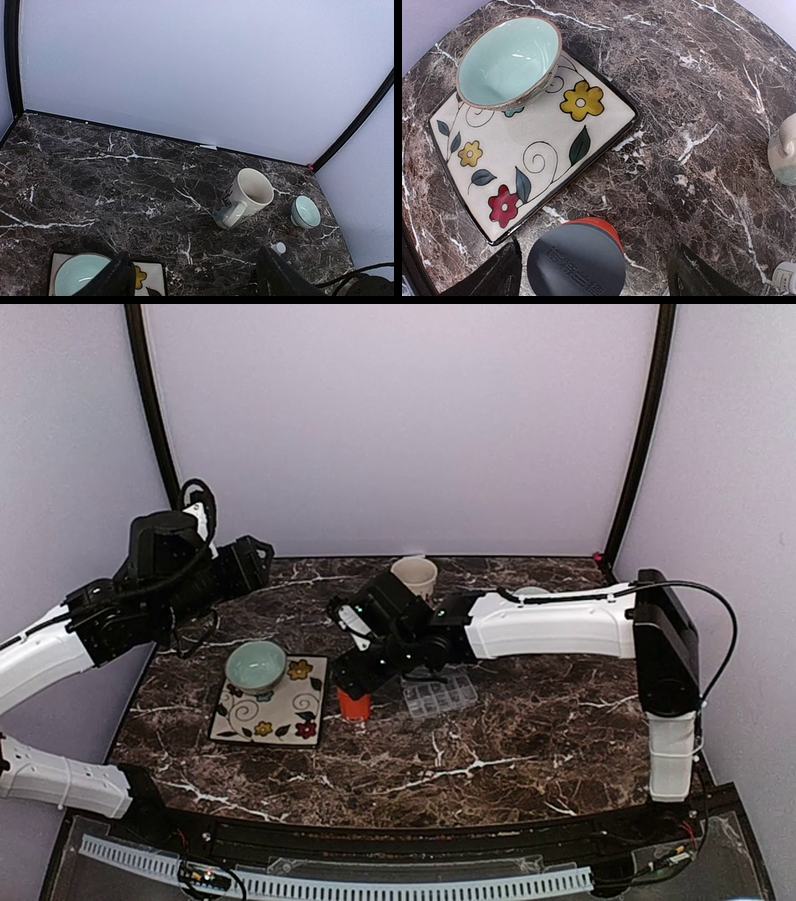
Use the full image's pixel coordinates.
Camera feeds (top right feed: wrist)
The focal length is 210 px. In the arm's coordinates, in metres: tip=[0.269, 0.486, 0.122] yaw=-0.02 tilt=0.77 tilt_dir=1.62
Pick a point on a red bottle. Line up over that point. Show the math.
Red bottle: pixel (575, 262)
Going straight down, the gripper lands at: (594, 255)
Offset right in the image ≈ -0.009 m
Offset up in the image ≈ -0.003 m
Image right, in the arm's axes = (cos(yaw), sin(yaw)) = (cos(-0.02), sin(-0.02)) = (1.000, -0.020)
Image up, in the arm's axes = (-sin(yaw), cos(yaw)) = (0.020, 1.000)
Move = offset right × image right + offset up × image up = -0.009 × (1.000, -0.020) + (-0.003) × (0.020, 1.000) = (-0.009, -0.003) m
Goal = tip + move = (0.269, 0.486) + (-0.009, -0.003) = (0.260, 0.483) m
Distance to move = √((-0.009)² + (-0.003)²) = 0.009 m
Lined up to begin with (within 0.02 m)? 0.009 < 0.02, so yes
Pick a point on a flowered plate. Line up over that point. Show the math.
Flowered plate: pixel (556, 142)
Going straight down, the gripper lands at: (594, 255)
Offset right in the image ≈ -0.046 m
Offset up in the image ≈ 0.094 m
Image right, in the arm's axes = (cos(yaw), sin(yaw)) = (cos(-0.02), sin(-0.02)) = (1.000, -0.020)
Image up, in the arm's axes = (-sin(yaw), cos(yaw)) = (0.020, 1.000)
Move = offset right × image right + offset up × image up = -0.046 × (1.000, -0.020) + 0.094 × (0.020, 1.000) = (-0.044, 0.095) m
Goal = tip + move = (0.269, 0.486) + (-0.044, 0.095) = (0.225, 0.581) m
Distance to move = √((-0.044)² + 0.095²) = 0.105 m
Lined up to begin with (within 0.02 m)? 0.105 ≥ 0.02, so no
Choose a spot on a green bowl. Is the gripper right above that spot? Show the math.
Green bowl: pixel (506, 62)
Going straight down, the gripper lands at: (594, 255)
Offset right in the image ≈ -0.107 m
Offset up in the image ≈ 0.185 m
Image right, in the arm's axes = (cos(yaw), sin(yaw)) = (cos(-0.02), sin(-0.02)) = (1.000, -0.020)
Image up, in the arm's axes = (-sin(yaw), cos(yaw)) = (0.020, 1.000)
Move = offset right × image right + offset up × image up = -0.107 × (1.000, -0.020) + 0.185 × (0.020, 1.000) = (-0.103, 0.187) m
Goal = tip + move = (0.269, 0.486) + (-0.103, 0.187) = (0.166, 0.673) m
Distance to move = √((-0.103)² + 0.187²) = 0.213 m
Lined up (within 0.02 m)? 0.213 ≥ 0.02, so no
